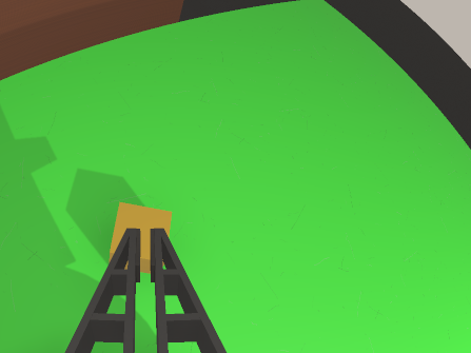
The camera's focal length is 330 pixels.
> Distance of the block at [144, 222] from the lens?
The block at [144, 222] sits about 6.7in away.
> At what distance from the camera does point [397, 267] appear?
I'd say 10.2in.
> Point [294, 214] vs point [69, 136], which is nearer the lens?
Point [69, 136], I think.
